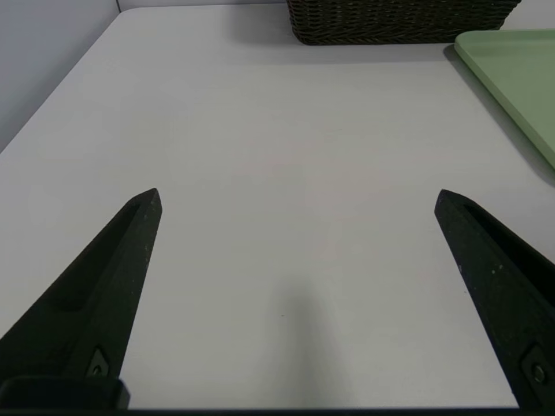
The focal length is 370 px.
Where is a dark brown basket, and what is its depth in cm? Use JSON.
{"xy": [330, 22], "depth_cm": 41.1}
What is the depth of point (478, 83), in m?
0.360
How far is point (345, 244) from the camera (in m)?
0.223
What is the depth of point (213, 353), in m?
0.178
